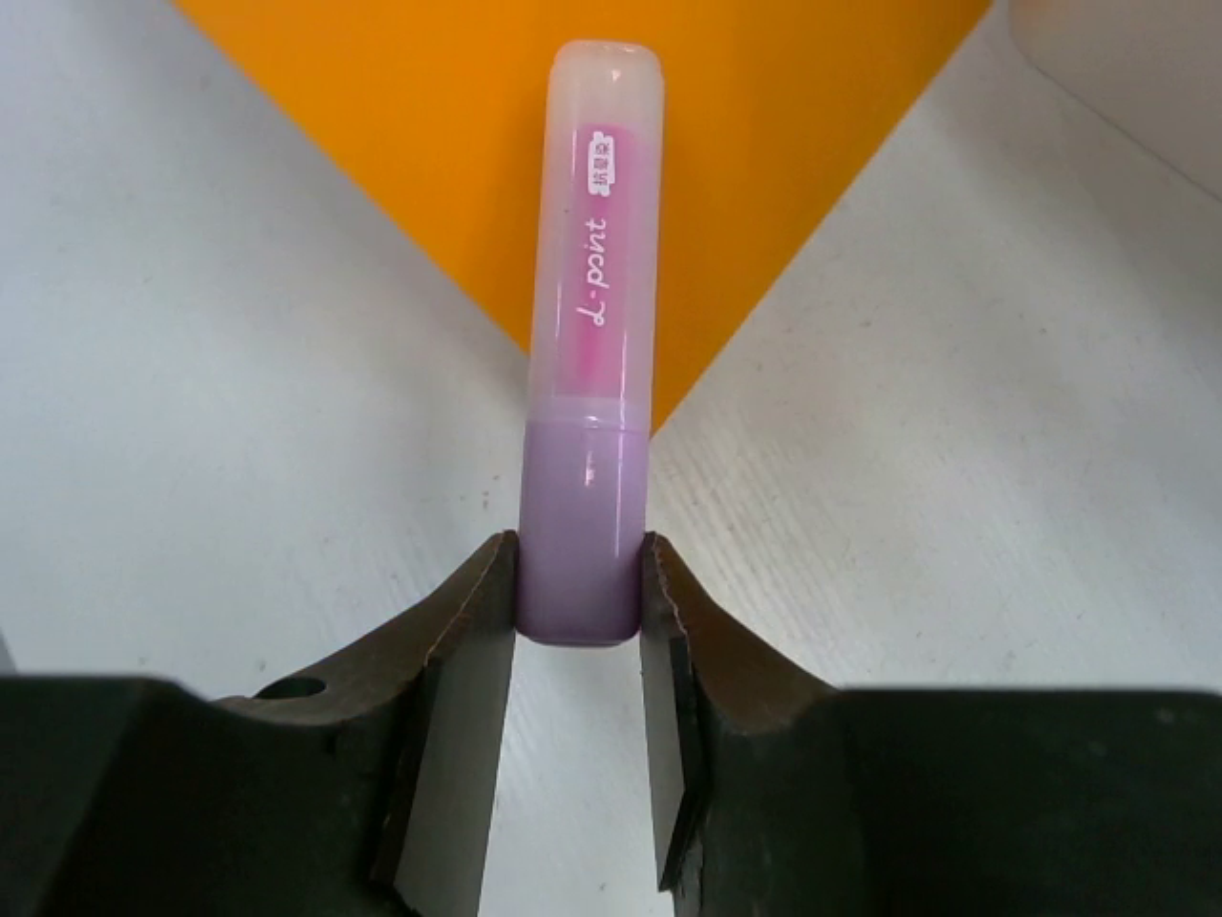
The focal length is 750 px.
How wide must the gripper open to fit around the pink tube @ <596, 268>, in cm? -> Something like 2.3 centimeters.
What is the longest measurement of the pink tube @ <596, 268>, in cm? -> Around 11.8 centimeters, longest side.
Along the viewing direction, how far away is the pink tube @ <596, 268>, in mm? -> That's 141 millimeters.
